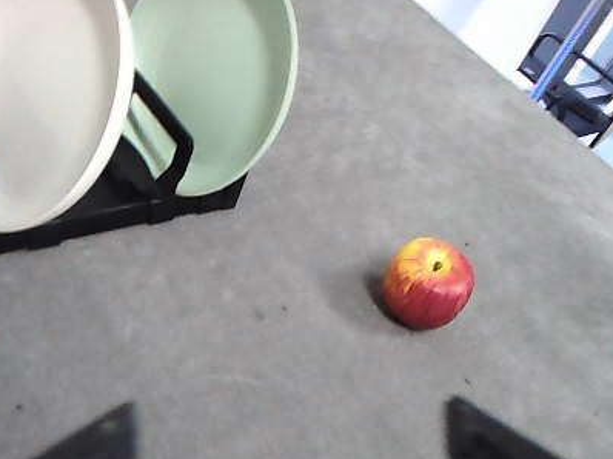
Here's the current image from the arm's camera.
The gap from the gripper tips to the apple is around 17.4 in.
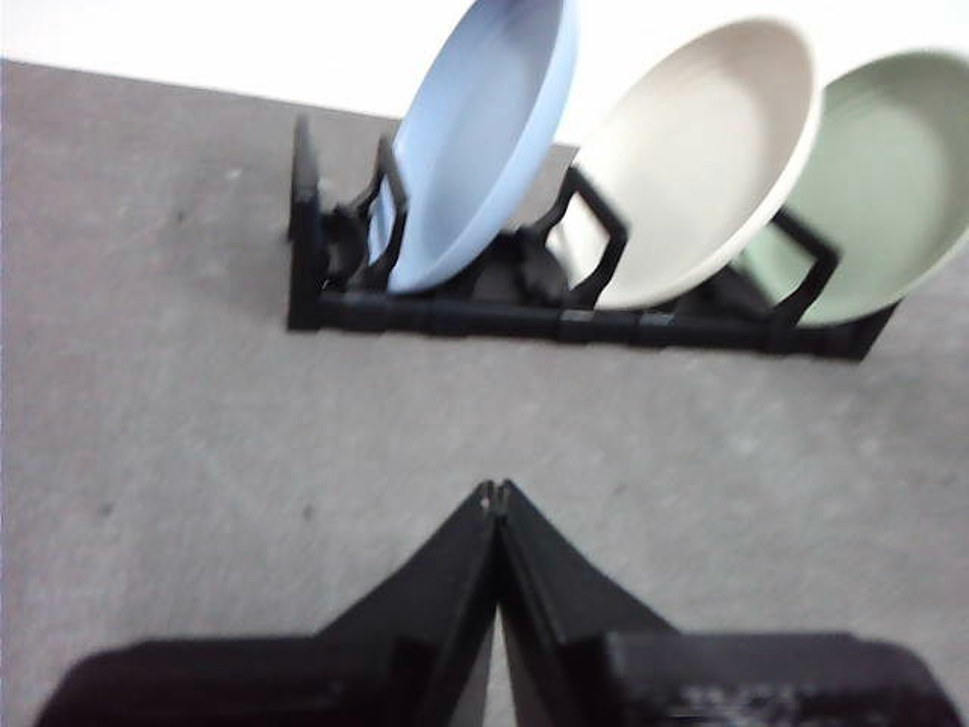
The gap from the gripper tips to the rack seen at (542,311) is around 11.6 in.
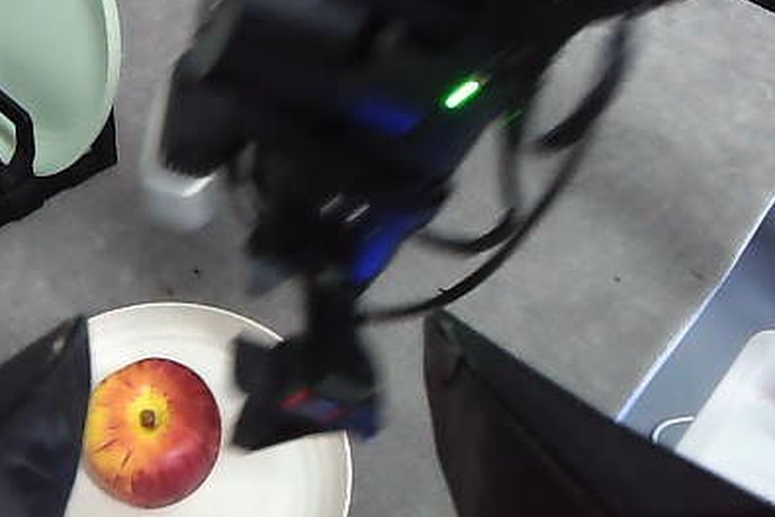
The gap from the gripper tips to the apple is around 14.4 in.
